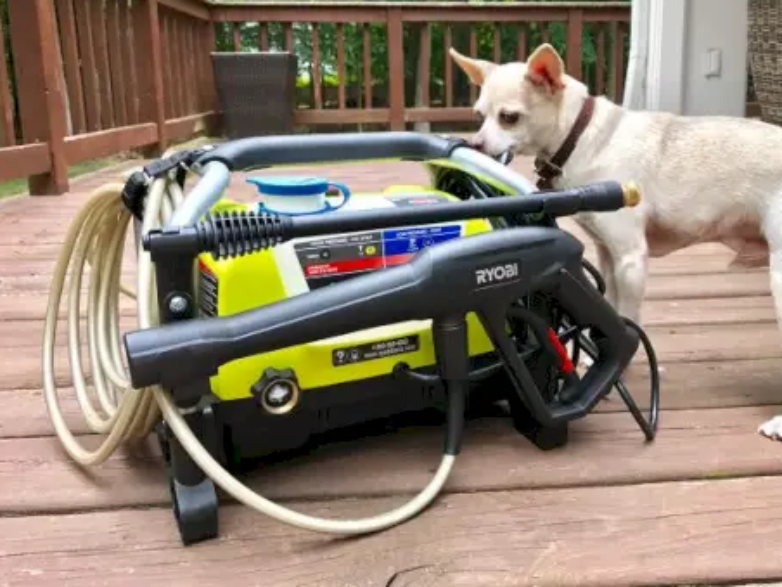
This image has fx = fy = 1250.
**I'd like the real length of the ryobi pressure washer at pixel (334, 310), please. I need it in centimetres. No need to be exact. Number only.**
46

